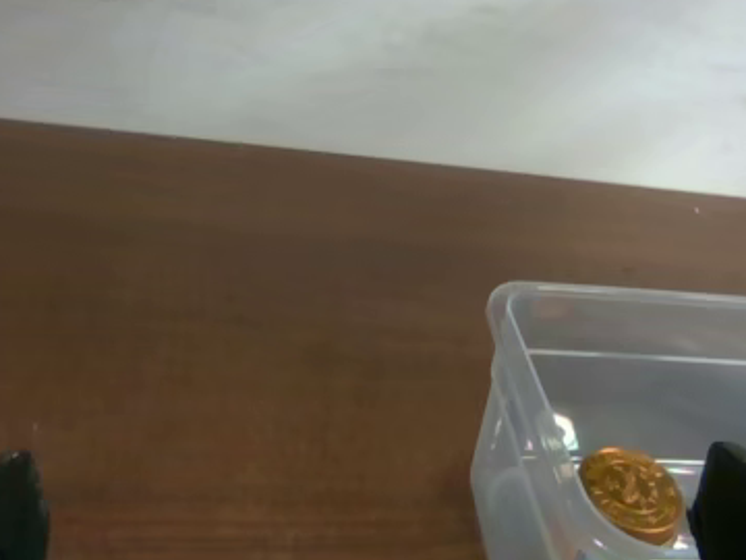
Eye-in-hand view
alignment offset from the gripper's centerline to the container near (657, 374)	127 millimetres to the right; 114 millimetres down.
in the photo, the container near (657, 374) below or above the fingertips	Above.
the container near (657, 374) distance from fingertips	245 millimetres.
